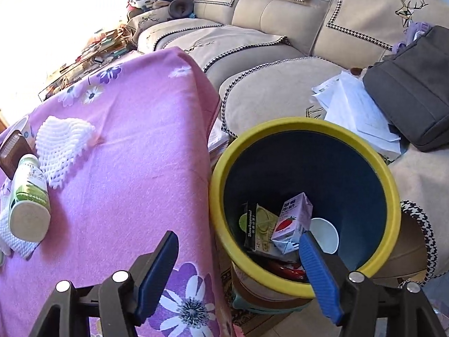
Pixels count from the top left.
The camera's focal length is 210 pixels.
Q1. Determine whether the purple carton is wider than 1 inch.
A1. yes

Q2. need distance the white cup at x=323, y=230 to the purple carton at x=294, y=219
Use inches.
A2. 2.9 inches

